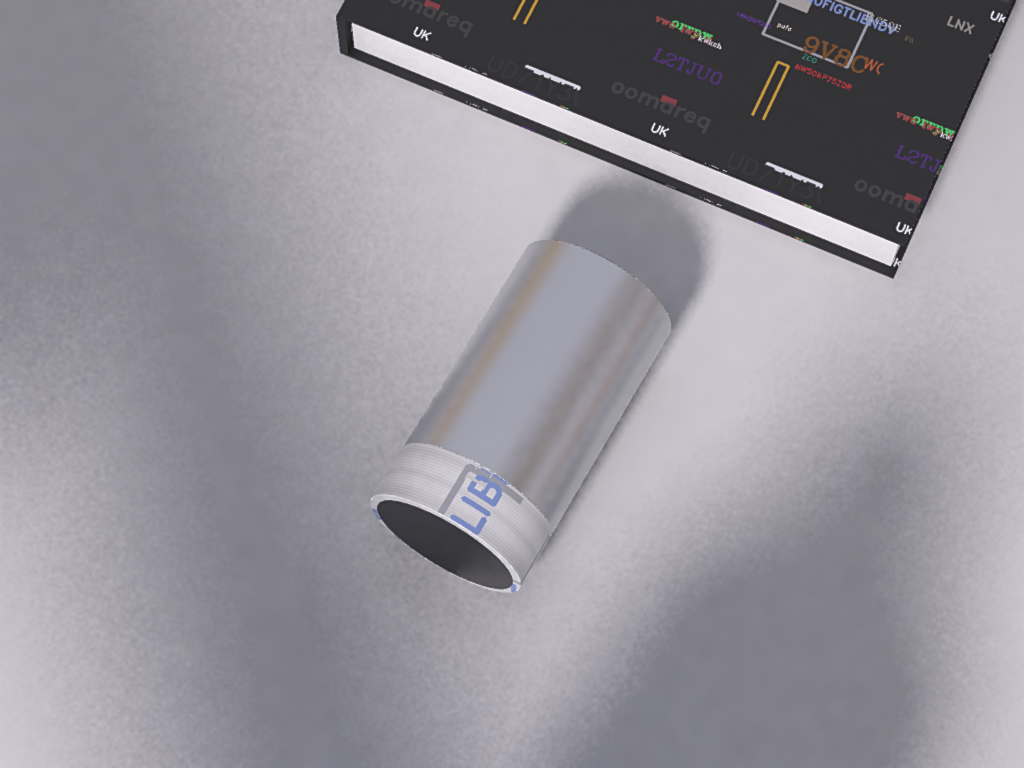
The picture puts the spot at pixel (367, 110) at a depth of 21.5 inches.
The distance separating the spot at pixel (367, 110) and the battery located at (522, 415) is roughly 3.7 inches.
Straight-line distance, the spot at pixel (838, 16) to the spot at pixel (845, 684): 5.5 inches.
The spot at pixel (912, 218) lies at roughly 20.4 inches from the camera.
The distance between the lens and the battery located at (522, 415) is 19.1 inches.
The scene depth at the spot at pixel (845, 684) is 19.6 inches.
